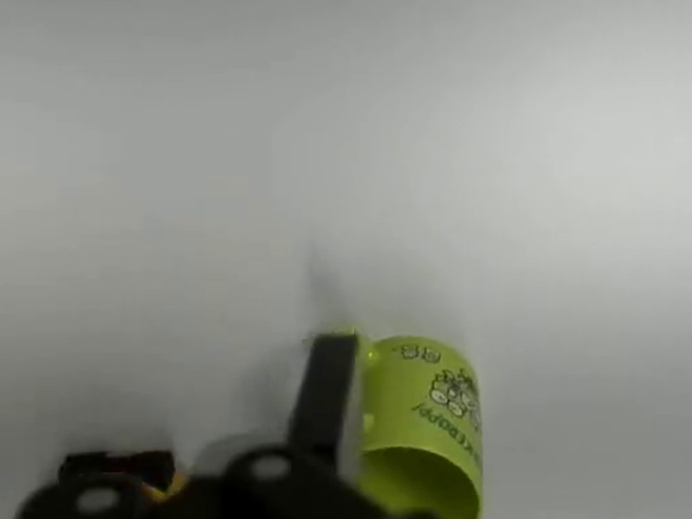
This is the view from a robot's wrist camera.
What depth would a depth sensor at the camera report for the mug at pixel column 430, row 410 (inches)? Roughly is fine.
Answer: 20 inches
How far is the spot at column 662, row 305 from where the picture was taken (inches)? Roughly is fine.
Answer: 22 inches
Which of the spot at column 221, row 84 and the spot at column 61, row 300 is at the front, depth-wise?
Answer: the spot at column 221, row 84
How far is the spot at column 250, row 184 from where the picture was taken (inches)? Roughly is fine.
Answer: 21 inches
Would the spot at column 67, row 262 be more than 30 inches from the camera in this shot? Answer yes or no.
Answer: no
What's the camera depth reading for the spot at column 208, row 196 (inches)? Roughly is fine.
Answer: 21 inches
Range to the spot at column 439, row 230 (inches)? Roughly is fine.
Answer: 21 inches
